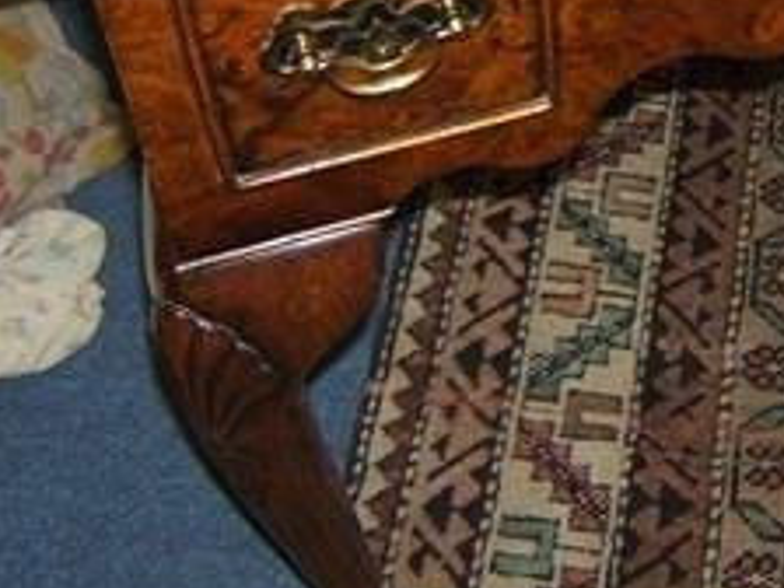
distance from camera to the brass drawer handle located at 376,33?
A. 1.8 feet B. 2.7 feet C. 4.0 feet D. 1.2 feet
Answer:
C
